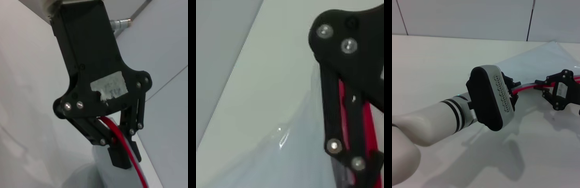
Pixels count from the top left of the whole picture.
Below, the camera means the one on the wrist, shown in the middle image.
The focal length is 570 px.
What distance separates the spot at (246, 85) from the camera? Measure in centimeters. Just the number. 55
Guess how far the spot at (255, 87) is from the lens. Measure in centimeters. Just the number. 54
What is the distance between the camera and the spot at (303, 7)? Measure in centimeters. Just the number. 59
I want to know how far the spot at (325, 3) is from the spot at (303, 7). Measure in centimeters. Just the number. 3
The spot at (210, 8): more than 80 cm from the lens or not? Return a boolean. False
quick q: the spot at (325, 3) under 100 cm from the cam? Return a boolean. True
